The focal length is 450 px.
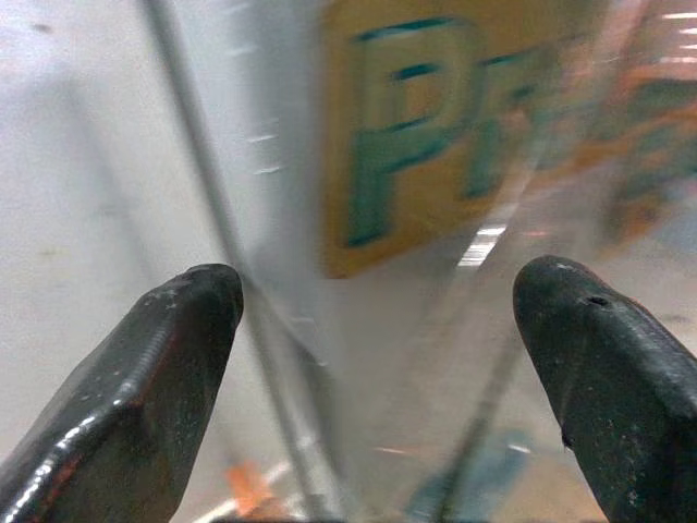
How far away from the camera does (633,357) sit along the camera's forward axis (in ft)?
0.209

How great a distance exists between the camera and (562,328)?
8.0 cm

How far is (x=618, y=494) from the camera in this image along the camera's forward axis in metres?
0.068

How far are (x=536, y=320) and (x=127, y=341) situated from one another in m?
0.074

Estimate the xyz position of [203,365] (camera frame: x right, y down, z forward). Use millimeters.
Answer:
(-26, 18, 77)

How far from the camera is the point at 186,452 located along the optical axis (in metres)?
0.073

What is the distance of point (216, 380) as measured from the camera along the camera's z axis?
0.287 feet

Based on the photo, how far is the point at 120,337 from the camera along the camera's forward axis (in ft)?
0.222

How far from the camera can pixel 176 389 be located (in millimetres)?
67

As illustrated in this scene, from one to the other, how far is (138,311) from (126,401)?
0.072ft

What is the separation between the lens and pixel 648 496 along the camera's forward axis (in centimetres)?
6.2

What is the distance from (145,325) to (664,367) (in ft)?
0.248

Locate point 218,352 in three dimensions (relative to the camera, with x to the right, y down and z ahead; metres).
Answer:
(-0.025, 0.017, 0.085)

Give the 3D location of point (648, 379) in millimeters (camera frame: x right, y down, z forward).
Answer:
(41, 16, 60)

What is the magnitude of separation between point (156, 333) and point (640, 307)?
78 mm

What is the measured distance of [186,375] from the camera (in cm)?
7.0

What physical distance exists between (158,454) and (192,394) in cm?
1.1
